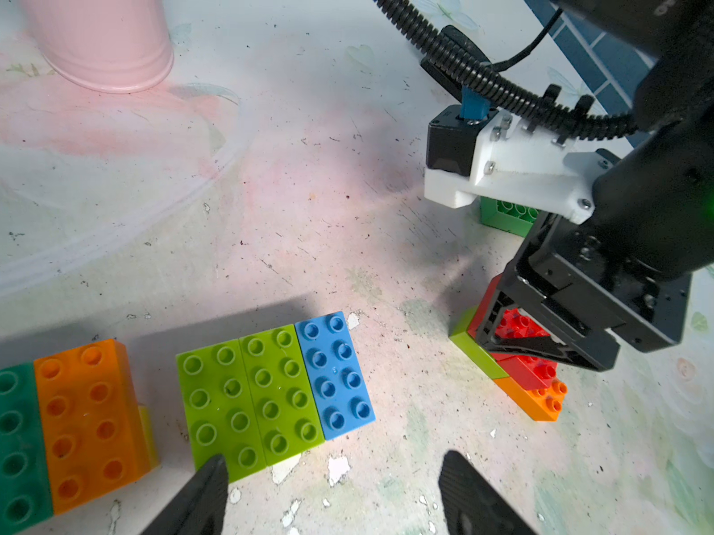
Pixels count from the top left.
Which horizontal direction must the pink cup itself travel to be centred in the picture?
right

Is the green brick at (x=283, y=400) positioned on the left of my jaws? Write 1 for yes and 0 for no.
1

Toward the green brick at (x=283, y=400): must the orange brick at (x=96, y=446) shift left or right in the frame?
right

